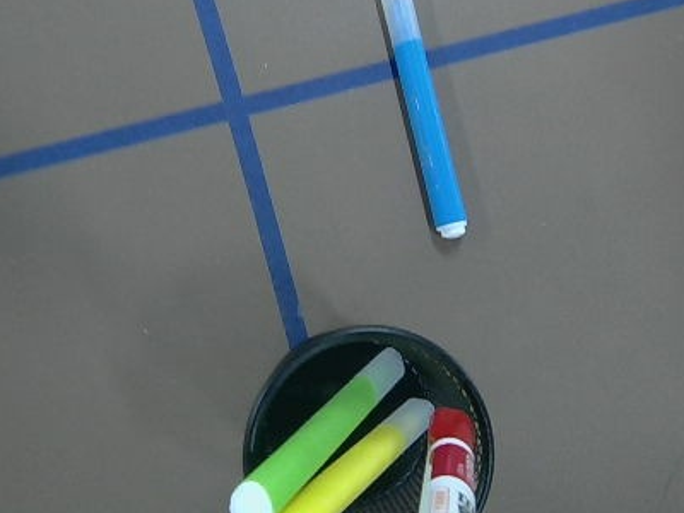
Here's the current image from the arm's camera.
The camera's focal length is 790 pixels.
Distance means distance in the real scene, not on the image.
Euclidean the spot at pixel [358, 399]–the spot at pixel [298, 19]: 20.4 centimetres
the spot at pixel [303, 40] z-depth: 41.8 centimetres
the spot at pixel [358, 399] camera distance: 34.9 centimetres
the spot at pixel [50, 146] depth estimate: 40.6 centimetres
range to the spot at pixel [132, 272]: 40.4 centimetres
